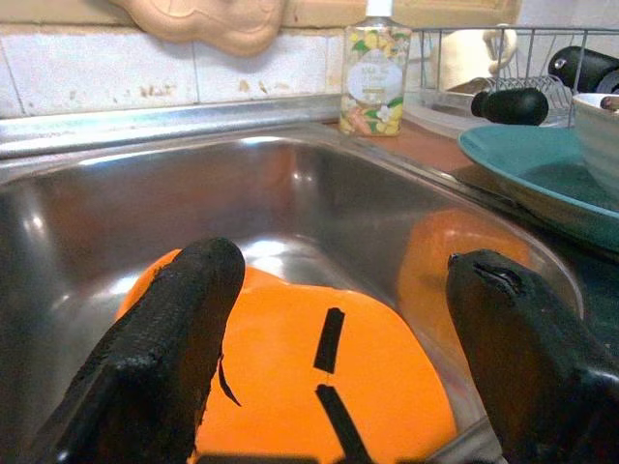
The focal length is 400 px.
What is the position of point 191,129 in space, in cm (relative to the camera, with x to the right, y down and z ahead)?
(-14.0, -11.8, 44.7)

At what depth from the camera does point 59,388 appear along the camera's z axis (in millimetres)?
307

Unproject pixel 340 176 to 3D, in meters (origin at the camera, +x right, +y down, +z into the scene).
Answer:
(0.030, -0.058, 0.414)

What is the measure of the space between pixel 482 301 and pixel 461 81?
515 millimetres

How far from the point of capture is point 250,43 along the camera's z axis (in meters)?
0.467

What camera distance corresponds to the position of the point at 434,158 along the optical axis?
39.7cm

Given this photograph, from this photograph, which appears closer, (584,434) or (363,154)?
(584,434)

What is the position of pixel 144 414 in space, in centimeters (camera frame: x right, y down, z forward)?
(-2.6, 2.9, 6.1)

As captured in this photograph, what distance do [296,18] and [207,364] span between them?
52.5cm

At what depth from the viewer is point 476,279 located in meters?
0.085

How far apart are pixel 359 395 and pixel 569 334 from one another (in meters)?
0.262

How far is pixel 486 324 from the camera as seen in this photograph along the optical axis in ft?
0.267

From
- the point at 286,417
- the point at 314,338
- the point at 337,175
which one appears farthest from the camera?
the point at 337,175

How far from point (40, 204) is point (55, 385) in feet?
0.512

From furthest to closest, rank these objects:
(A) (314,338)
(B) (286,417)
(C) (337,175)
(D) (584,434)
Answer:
(C) (337,175)
(A) (314,338)
(B) (286,417)
(D) (584,434)

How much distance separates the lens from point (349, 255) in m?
0.433

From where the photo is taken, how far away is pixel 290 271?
44.5 centimetres

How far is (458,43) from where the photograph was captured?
1.693 feet

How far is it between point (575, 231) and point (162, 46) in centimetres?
44.3

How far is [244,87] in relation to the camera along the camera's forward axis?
0.502 metres

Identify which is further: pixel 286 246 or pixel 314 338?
pixel 286 246

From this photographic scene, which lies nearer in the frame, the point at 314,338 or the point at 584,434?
the point at 584,434

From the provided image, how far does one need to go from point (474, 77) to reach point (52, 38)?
493 mm
